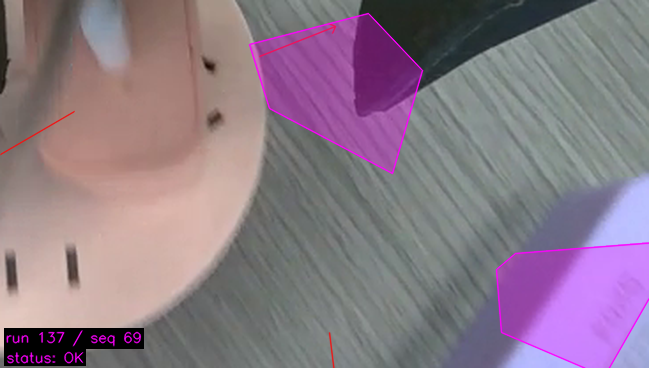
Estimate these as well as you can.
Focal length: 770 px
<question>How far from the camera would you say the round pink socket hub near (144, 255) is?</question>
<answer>about 6.0 inches</answer>
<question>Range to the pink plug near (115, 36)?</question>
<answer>about 5.2 inches</answer>
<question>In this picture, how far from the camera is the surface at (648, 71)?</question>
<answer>about 8.2 inches</answer>
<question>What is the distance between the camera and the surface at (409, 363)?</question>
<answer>about 7.5 inches</answer>
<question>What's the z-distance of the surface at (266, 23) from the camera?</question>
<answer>about 7.6 inches</answer>
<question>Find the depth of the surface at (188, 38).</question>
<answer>about 5.4 inches</answer>
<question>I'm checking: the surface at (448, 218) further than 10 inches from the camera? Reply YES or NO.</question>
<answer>NO</answer>
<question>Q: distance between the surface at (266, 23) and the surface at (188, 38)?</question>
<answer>about 2.4 inches</answer>
